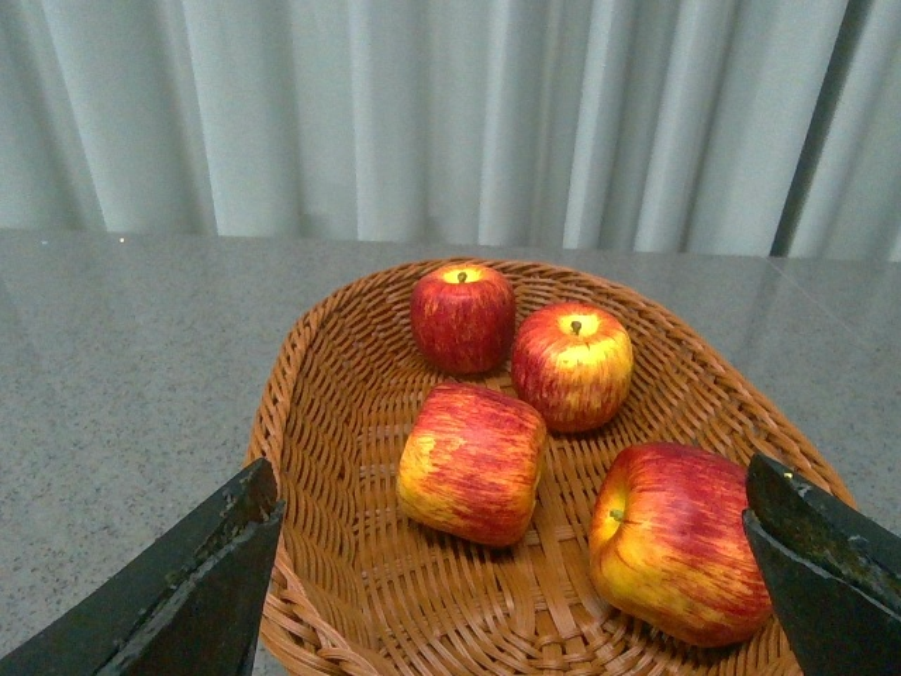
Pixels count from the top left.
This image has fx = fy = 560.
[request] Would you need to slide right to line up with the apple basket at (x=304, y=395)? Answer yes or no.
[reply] no
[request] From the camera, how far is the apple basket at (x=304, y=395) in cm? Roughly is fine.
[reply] 30 centimetres
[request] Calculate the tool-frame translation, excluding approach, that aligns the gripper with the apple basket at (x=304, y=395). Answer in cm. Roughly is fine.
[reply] 9 centimetres to the left / 10 centimetres down
